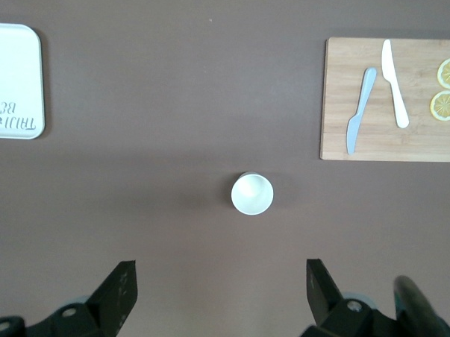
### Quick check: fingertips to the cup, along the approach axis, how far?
approx. 37.3 cm

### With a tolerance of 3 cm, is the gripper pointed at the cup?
no

